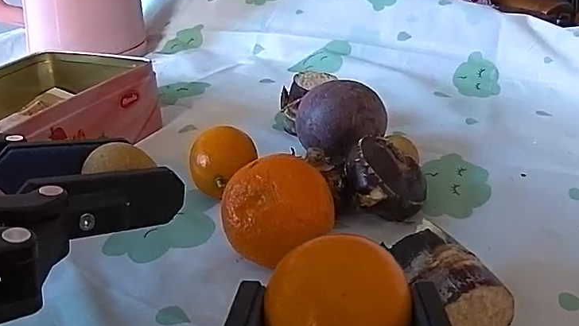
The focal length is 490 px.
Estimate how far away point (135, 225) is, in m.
0.139
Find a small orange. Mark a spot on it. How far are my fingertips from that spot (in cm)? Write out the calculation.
Where the fingertips would meet: at (337, 303), depth ~ 12.9 cm
Small orange: at (219, 150), depth ~ 23.8 cm
Forward = object depth - fingertip depth = 23.8 - 12.9 = 10.9 cm
Right of the fingertips ~ -5.8 cm
Down from the fingertips ~ -4.6 cm
Straight-line distance = sqrt(forward**2 + right**2 + down**2) = sqrt(10.9**2 + (-5.8)**2 + (-4.6)**2) = 13.2 cm
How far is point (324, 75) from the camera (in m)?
0.329
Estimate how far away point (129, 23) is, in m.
0.473
